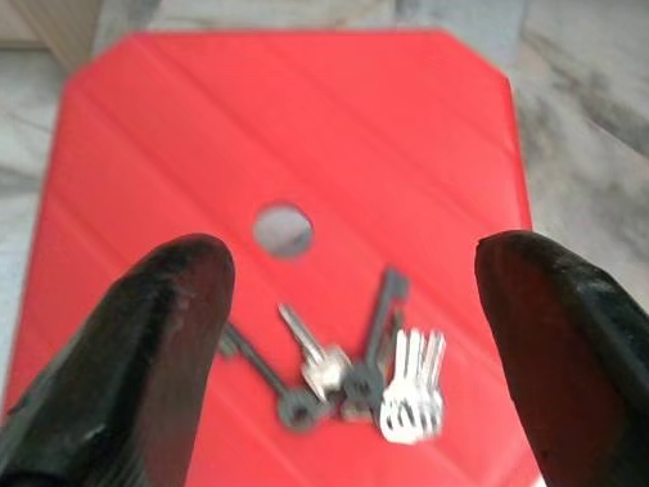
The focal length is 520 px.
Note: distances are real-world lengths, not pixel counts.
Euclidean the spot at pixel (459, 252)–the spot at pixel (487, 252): 17.0 cm
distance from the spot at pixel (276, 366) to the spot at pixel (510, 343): 17.3 cm
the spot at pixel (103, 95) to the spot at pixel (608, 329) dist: 30.3 cm
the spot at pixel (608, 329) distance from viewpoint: 6.3 cm
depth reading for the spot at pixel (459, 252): 26.5 cm
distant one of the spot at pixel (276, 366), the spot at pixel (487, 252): the spot at pixel (276, 366)
